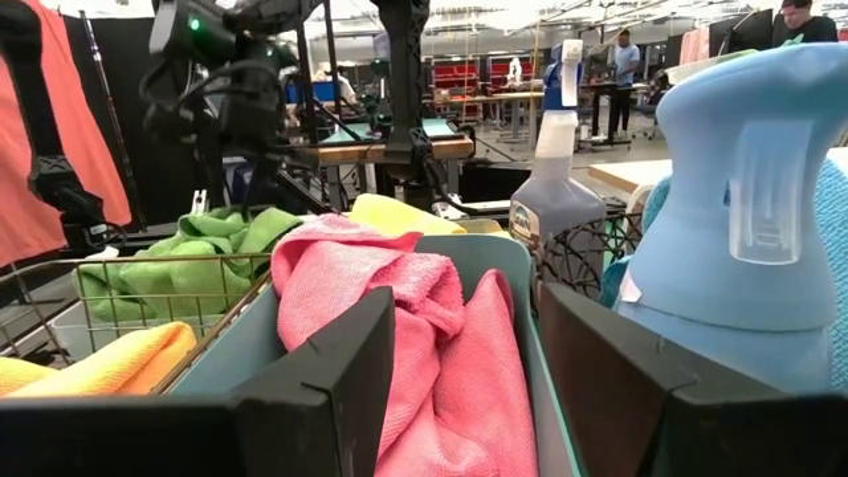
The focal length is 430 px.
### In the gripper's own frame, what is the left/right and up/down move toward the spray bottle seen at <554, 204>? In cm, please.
12.3 cm right, then 6.4 cm down

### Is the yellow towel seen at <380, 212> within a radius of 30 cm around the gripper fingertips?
nope

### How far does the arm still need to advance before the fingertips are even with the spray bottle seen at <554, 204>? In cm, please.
32.6 cm

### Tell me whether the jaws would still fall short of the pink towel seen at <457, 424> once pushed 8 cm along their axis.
yep

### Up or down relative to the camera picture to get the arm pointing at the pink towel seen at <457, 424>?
down

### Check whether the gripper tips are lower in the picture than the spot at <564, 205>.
yep

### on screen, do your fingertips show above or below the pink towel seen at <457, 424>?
above

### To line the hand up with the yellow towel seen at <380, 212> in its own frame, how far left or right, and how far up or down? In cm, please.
6.1 cm left, then 9.6 cm down

